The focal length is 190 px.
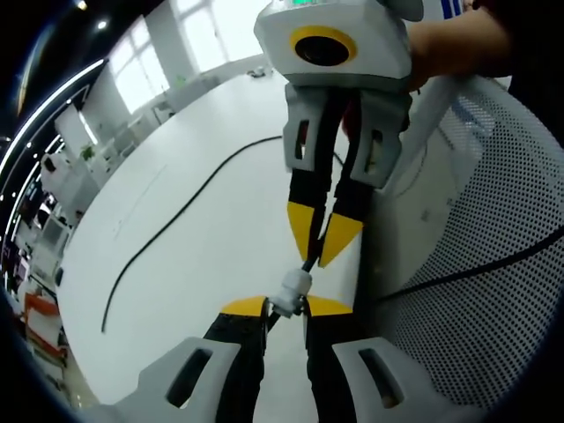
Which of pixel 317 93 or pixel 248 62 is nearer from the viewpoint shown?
pixel 317 93

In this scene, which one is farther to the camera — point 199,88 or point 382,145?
point 199,88

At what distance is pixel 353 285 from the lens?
19.9 centimetres

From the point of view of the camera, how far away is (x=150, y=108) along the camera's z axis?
7.873 feet

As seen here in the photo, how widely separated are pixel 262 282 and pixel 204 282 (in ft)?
0.293

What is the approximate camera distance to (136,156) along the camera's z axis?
2.359ft

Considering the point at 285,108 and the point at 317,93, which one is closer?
the point at 317,93

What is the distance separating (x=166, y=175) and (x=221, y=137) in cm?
20.5

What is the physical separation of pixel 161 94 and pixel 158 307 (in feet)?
11.500

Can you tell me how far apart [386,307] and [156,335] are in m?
0.326

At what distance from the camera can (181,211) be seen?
344 millimetres

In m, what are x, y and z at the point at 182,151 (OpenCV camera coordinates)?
(-0.342, -0.209, 0.536)

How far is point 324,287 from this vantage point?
20.7 cm

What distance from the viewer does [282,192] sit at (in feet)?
1.039

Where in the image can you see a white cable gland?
[291, 287]

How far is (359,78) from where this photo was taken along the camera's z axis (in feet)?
0.243

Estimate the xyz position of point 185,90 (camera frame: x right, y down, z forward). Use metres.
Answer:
(-0.813, -1.011, 1.124)

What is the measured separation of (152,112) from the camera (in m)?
2.372
